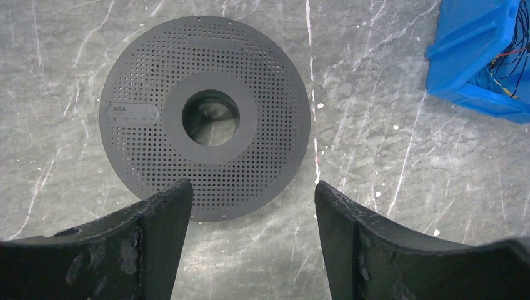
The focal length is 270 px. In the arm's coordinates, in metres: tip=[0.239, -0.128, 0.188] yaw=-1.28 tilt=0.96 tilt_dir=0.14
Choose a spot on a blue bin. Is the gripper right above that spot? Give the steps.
Blue bin: pixel (477, 21)
Going straight down, the gripper lands at: (233, 175)
Offset right in the image ≈ 0.269 m
Offset up in the image ≈ 0.173 m
Image right, in the arm's axes = (cos(yaw), sin(yaw)) = (cos(-1.28), sin(-1.28)) = (0.287, -0.958)
Image up, in the arm's axes = (-sin(yaw), cos(yaw)) = (0.958, 0.287)
Move = offset right * image right + offset up * image up = 0.269 * (0.287, -0.958) + 0.173 * (0.958, 0.287) = (0.243, -0.208) m
Target = tip + move = (0.239, -0.128) + (0.243, -0.208) = (0.482, -0.336) m
Distance to move = sqrt(0.243^2 + (-0.208)^2) = 0.320 m
Lined up (within 0.02 m)? 0.320 >= 0.02, so no
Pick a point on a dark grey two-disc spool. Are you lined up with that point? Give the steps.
Dark grey two-disc spool: pixel (201, 59)
Going straight down, the gripper lands at: (233, 175)
Offset right in the image ≈ -0.034 m
Offset up in the image ≈ 0.111 m
Image right, in the arm's axes = (cos(yaw), sin(yaw)) = (cos(-1.28), sin(-1.28)) = (0.287, -0.958)
Image up, in the arm's axes = (-sin(yaw), cos(yaw)) = (0.958, 0.287)
Move = offset right * image right + offset up * image up = -0.034 * (0.287, -0.958) + 0.111 * (0.958, 0.287) = (0.097, 0.064) m
Target = tip + move = (0.239, -0.128) + (0.097, 0.064) = (0.336, -0.064) m
Distance to move = sqrt(0.097^2 + 0.064^2) = 0.116 m
Lined up (within 0.02 m)? 0.116 >= 0.02, so no
